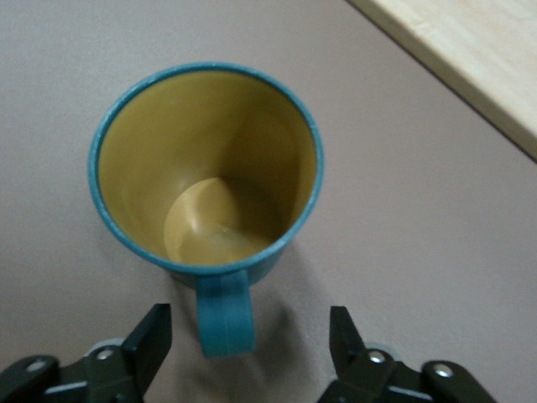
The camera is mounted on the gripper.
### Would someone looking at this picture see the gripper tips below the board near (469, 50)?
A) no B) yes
B

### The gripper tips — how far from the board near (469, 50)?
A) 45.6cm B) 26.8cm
B

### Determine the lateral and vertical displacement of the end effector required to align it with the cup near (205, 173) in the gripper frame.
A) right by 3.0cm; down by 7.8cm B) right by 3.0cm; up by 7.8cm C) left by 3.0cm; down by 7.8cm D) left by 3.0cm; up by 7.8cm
D

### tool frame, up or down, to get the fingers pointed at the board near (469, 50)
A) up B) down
A

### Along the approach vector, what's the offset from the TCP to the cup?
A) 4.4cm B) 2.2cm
A

